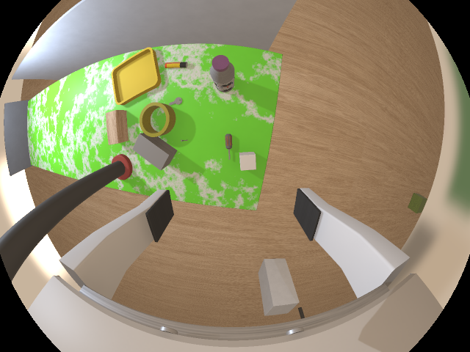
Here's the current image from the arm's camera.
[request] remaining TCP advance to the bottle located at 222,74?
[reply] Around 18.7 centimeters forward.
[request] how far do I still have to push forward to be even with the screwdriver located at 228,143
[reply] Close to 31.0 centimeters.
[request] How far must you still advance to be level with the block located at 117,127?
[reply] 26.9 centimeters more.
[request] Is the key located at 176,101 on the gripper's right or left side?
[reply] Confirmed: left.
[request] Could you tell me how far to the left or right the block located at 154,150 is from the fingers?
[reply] Roughly 20.8 centimeters to the left for the block located at 154,150.
